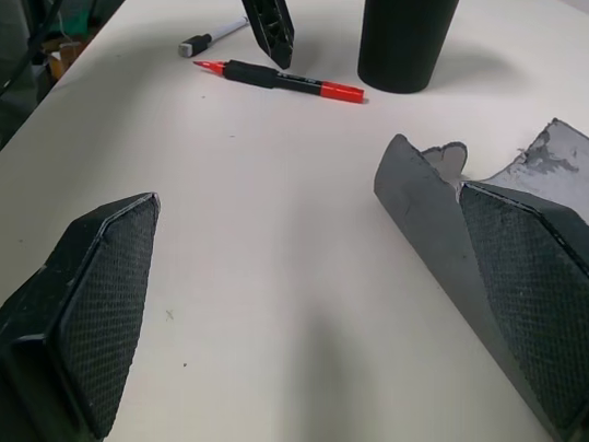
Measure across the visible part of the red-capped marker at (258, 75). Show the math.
Physical size ≈ 14.2 cm
Opposite edges: (194, 62), (362, 97)
Size in the image = √((362 − 194)² + (97 − 62)²) = 172 px
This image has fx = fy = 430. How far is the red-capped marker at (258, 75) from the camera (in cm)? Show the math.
Distance from the camera = focal length × physical size / size in the image = 430 × 14.2 / 172 = 35.5 cm
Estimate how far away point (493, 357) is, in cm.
16.9
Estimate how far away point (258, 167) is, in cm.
26.4
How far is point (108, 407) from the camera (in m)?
0.069
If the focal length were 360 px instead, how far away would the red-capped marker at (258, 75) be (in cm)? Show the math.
Distance from the camera = focal length × physical size / size in the image = 360 × 14.2 / 172 = 29.7 cm
